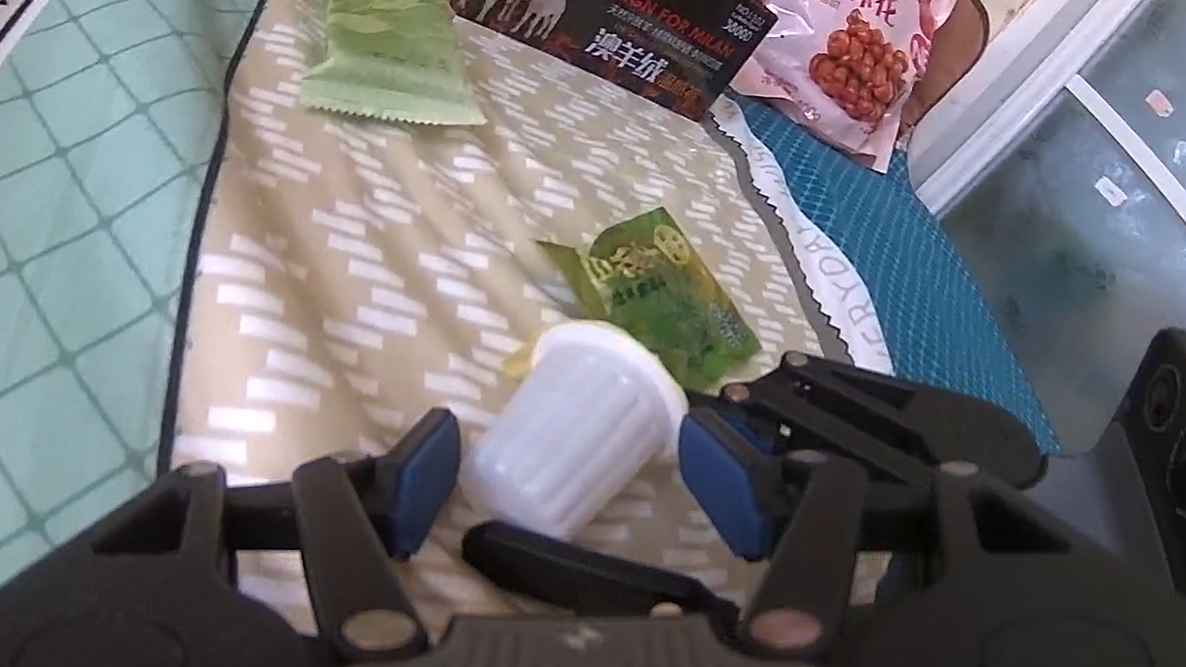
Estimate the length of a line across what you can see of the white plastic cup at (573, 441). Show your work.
Actual span: about 3.4 cm
Edge pixels: (510, 397), (630, 482)
Span in pixels = sqrt((630 - 510)^2 + (482 - 397)^2) = 147 px
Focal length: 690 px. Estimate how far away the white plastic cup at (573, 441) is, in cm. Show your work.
Depth = focal length * actual span / span in pixels = 690 * 3.4 / 147 = 16.0 cm
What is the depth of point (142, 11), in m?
0.173
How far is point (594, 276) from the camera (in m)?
0.219
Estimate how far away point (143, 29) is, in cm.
16.9
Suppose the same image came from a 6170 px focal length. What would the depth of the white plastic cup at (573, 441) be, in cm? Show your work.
Depth = focal length * actual span / span in pixels = 6170 * 3.4 / 147 = 142.7 cm
